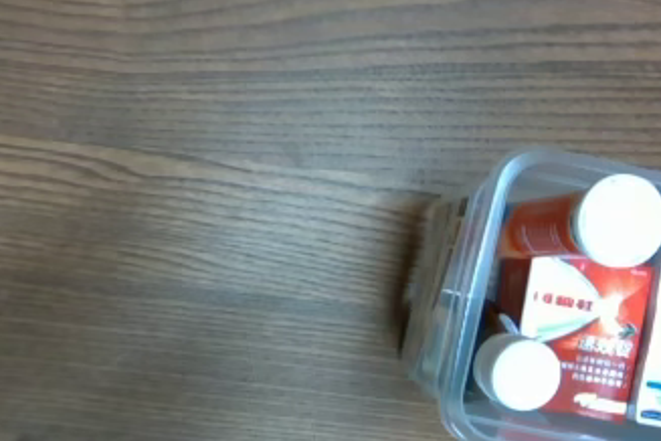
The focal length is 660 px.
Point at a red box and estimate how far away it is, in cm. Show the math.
Location: (573, 300)
Opposite edges: (520, 328), (640, 346)
Apparent span = √((640 − 520)² + (346 − 328)²) = 121 px
True span ≈ 6.8 cm
Distance from the camera = focal length × true span / apparent span = 660 × 6.8 / 121 = 37.1 cm
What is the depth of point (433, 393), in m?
0.33
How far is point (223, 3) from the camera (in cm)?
35.5
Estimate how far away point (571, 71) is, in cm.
37.8
